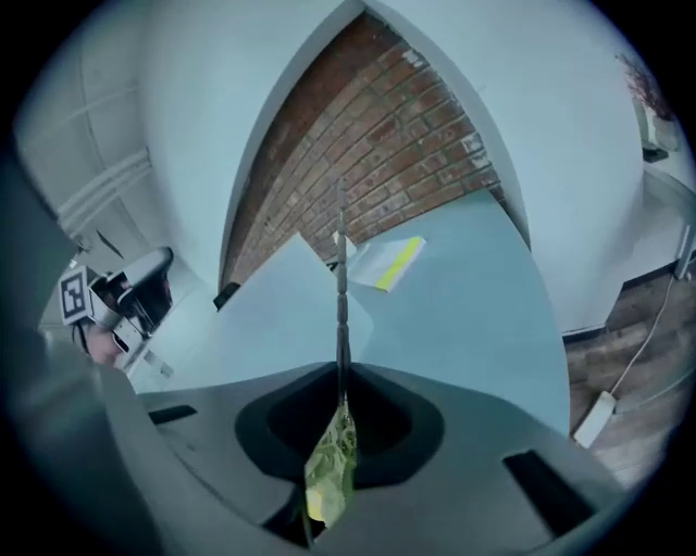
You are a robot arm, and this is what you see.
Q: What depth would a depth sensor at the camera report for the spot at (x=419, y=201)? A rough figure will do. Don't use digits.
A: fifty-four centimetres
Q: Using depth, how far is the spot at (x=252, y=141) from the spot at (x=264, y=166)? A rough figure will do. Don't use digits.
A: eighteen centimetres
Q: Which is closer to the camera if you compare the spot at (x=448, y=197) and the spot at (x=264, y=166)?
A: the spot at (x=448, y=197)
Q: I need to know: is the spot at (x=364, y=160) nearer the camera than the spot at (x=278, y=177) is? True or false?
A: true
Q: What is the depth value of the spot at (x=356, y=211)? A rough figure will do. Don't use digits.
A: sixty-nine centimetres
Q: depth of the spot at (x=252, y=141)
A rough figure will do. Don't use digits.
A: fifty centimetres
